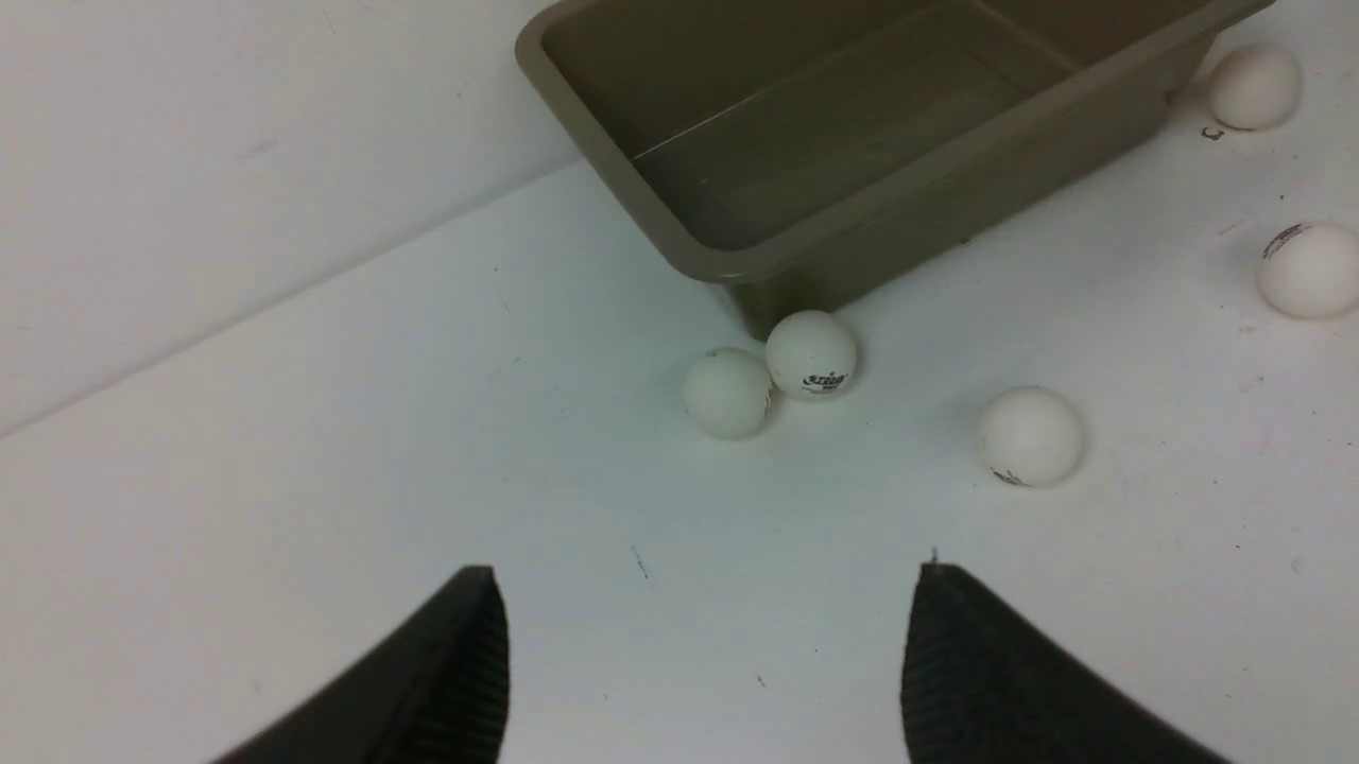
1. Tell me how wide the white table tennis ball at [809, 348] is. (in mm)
About 39 mm
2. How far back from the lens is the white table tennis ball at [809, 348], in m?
About 0.40 m
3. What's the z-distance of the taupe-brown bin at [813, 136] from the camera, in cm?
About 54 cm
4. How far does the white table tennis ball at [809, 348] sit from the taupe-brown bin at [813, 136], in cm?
About 18 cm
